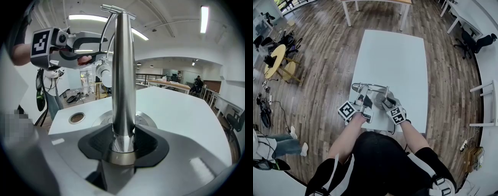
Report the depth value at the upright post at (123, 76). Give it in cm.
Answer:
7.6 centimetres
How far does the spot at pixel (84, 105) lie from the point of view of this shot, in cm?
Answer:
25.8 centimetres
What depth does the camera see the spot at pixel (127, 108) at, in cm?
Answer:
8.4 centimetres
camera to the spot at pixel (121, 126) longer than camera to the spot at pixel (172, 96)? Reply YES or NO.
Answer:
NO
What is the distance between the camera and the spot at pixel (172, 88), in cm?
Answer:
356.4 centimetres
